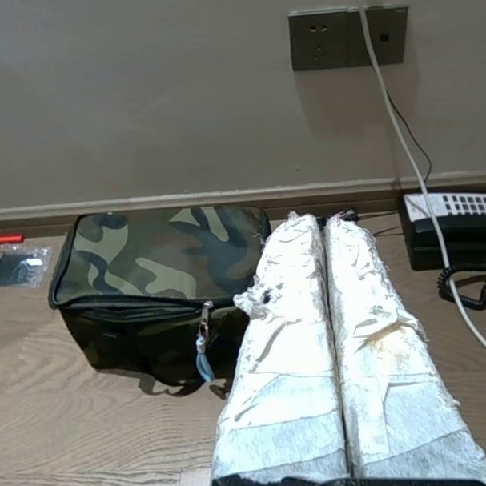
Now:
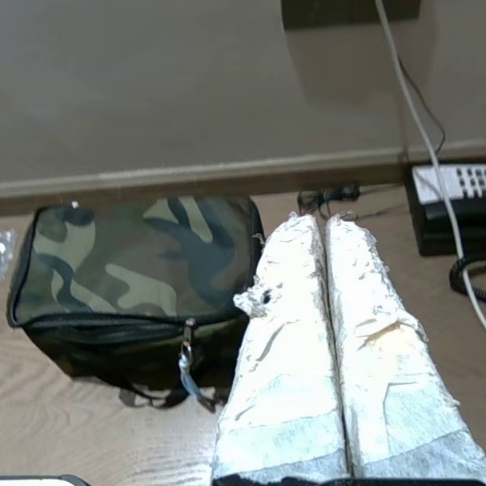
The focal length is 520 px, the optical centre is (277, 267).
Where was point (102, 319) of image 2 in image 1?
[132, 301]
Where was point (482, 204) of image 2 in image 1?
[465, 221]
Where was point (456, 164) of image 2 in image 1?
[443, 192]
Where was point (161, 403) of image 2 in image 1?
[177, 391]
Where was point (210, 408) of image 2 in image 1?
[221, 396]
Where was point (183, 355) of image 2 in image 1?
[200, 335]
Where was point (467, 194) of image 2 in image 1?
[452, 213]
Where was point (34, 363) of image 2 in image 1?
[63, 356]
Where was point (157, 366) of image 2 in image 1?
[175, 353]
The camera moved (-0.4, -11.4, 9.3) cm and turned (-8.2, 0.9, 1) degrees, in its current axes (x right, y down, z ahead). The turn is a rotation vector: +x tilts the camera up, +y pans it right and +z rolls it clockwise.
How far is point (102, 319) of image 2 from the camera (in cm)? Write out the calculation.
In image 1: (132, 301)
Lens distortion: small
Without the rotation = (132, 301) rotated by (8.2, -0.9, -1) degrees = (123, 229)
Disparity in y = 229 - 319 = -90 px
Pixels from centre = 229 - 267 = -38 px
Depth = (focal length · move down - pixels from centre · move ahead) / disparity = (520 · (-11.4) - (-38) · 9.3) / (-90) = (-5928 - (-353.4)) / (-90) = -5574.6 / (-90) = 61.9 cm
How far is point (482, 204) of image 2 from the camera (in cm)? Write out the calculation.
In image 1: (465, 221)
Lens distortion: small
Without the rotation = (465, 221) rotated by (8.2, -0.9, -1) degrees = (459, 142)
Disparity in y = 142 - 204 = -62 px
Pixels from centre = 142 - 267 = -125 px
Depth = (focal length · move down - pixels from centre · move ahead) / disparity = (520 · (-11.4) - (-125) · 9.3) / (-62) = (-5928 - (-1162.5)) / (-62) = -4765.5 / (-62) = 76.9 cm
